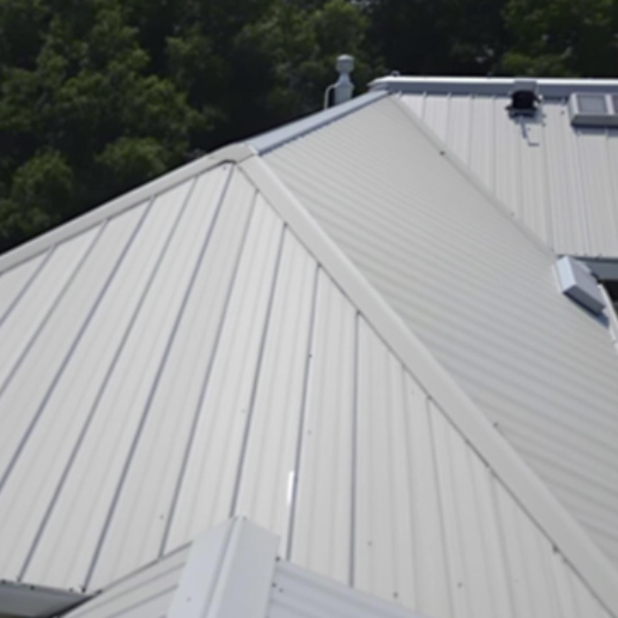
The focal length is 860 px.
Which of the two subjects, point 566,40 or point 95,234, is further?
point 566,40

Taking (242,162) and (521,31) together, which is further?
(521,31)

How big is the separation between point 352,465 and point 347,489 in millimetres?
178

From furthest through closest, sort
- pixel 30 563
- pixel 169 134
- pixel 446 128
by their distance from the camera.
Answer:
1. pixel 169 134
2. pixel 446 128
3. pixel 30 563

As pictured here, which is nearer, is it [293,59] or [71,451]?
[71,451]

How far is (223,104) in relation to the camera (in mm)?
26325

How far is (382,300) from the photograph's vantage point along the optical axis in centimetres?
583

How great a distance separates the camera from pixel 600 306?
865 cm

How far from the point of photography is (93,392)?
5.19 meters

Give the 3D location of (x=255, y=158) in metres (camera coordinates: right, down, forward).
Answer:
(-0.45, -1.27, 7.22)

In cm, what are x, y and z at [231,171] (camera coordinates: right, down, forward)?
(-65, -116, 721)

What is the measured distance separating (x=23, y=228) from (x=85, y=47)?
5.48 metres

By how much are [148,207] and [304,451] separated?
3.23m

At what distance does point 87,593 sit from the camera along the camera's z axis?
13.2 feet

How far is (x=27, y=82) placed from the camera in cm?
2191

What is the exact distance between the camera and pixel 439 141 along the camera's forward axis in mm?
12318

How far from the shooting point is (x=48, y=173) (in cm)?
2051

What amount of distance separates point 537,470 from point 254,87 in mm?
23524

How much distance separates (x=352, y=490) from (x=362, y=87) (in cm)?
2674

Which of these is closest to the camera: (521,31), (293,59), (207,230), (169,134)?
(207,230)

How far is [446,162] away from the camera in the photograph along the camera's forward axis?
37.9 ft

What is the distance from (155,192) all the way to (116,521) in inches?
142

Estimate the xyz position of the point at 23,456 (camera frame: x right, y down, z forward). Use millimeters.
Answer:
(-1608, 832, 4784)
